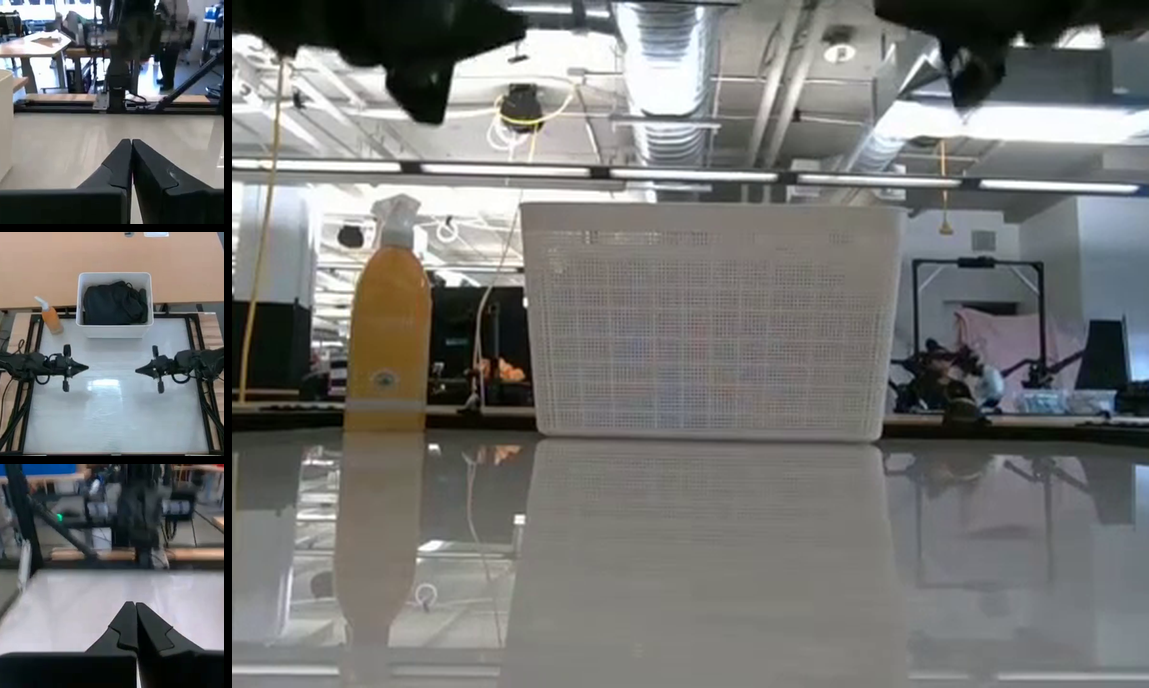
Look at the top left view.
1. camera to the point at (20, 119) distance pls
roughly 67.8 cm
2. How far back from the lens is the point at (24, 169)?
roughly 45.0 cm
3. At what distance from the camera does the point at (51, 140) appear?
roughly 55.4 cm
4. In this image, is the point at (100, 112) over 50 cm away from the camera? (Y/N)
Y
5. So how far is the point at (20, 119) from the point at (51, 140)?
roughly 19.7 cm
6. Give me the depth of the point at (220, 157).
roughly 48.6 cm
